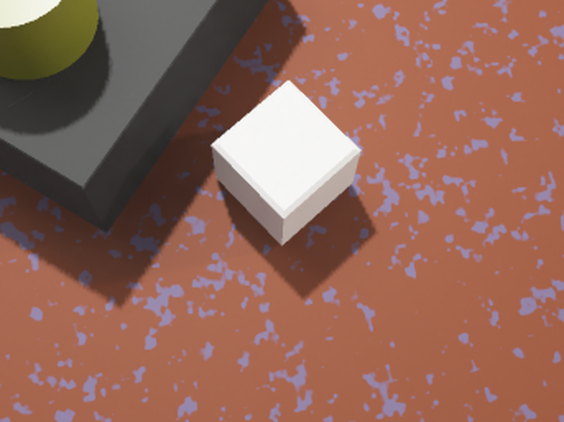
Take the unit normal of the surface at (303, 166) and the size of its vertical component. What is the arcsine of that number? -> Approx. 90°.
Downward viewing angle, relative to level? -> Approx. 72°.
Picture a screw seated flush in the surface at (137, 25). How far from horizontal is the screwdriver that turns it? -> Approx. 90°.
